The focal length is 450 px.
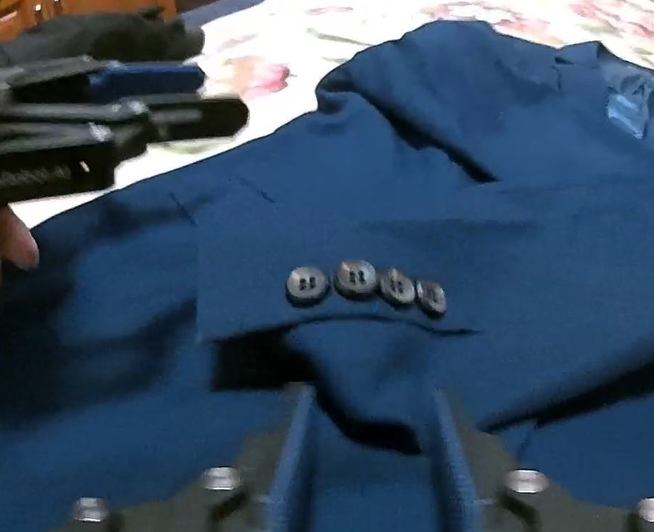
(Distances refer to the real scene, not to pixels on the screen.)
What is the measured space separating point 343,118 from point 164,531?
11.34 inches

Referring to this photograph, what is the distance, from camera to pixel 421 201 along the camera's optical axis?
0.761ft

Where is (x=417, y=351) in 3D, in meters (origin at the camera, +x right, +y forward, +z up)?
(0.029, 0.139, -0.027)

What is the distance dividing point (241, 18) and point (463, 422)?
2.313ft

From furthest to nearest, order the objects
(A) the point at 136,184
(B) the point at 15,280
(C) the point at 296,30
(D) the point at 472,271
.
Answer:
(C) the point at 296,30, (A) the point at 136,184, (B) the point at 15,280, (D) the point at 472,271

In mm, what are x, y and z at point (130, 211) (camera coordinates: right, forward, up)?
(-116, 242, 32)

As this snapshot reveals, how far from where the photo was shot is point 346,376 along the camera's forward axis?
0.125 meters

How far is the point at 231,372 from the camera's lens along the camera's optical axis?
164 mm

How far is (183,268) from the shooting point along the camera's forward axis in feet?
0.695

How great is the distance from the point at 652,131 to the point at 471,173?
0.672 ft

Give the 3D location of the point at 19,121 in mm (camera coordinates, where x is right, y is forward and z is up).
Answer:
(-105, 118, 49)

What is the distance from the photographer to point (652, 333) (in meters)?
0.134

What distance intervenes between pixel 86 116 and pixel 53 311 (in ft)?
0.376

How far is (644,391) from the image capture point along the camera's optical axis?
0.135 meters

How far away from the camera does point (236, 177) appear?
0.862 ft

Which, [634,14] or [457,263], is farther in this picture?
[634,14]

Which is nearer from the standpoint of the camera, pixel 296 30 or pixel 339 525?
pixel 339 525

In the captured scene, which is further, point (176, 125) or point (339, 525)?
point (176, 125)

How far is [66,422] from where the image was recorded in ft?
0.484

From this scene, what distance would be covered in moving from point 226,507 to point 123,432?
0.313ft

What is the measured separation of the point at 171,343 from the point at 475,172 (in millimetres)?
192

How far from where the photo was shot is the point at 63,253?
217mm

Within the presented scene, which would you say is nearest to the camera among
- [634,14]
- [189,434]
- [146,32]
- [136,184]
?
[189,434]
